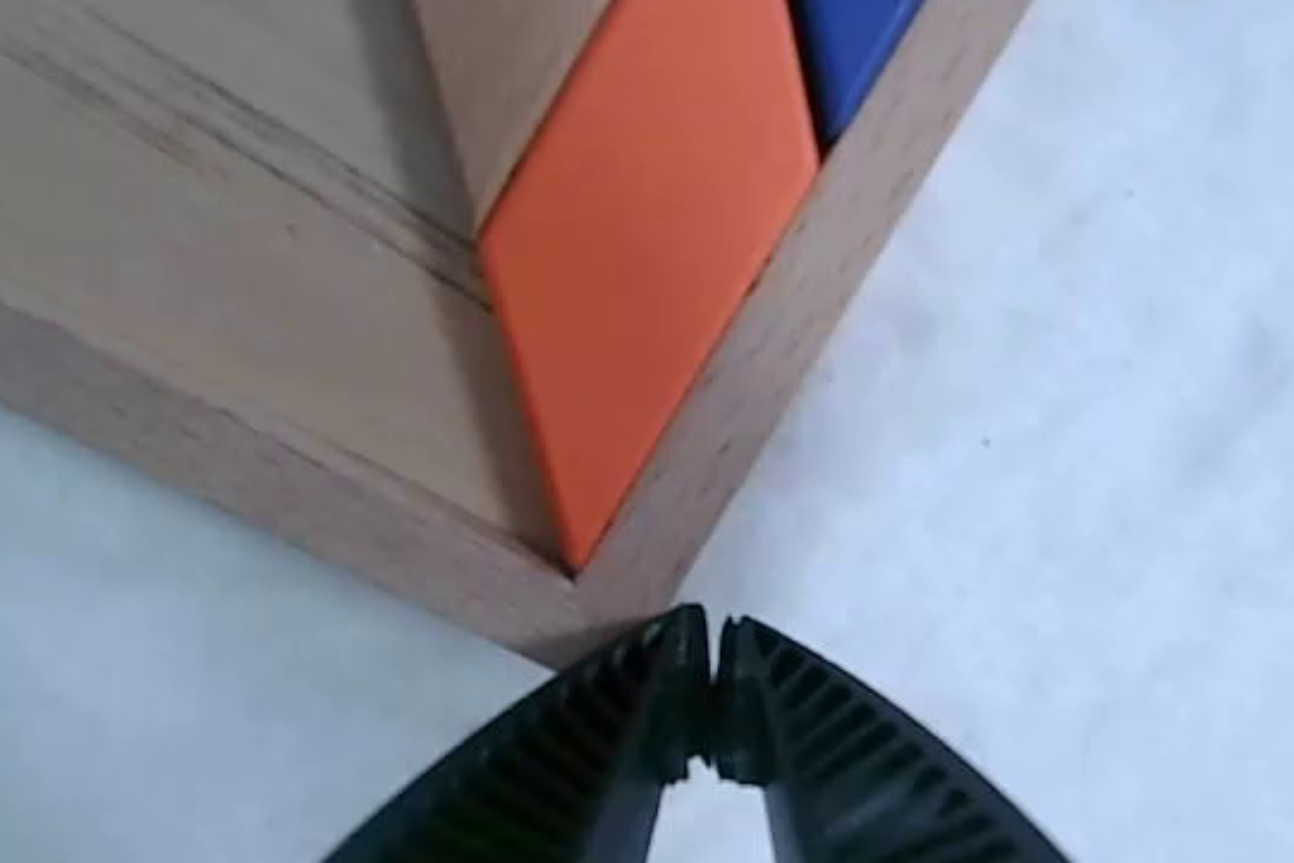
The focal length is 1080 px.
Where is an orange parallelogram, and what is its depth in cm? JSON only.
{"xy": [649, 223], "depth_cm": 10.6}
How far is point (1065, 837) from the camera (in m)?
0.138
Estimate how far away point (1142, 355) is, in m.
0.126
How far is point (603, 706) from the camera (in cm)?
10.6
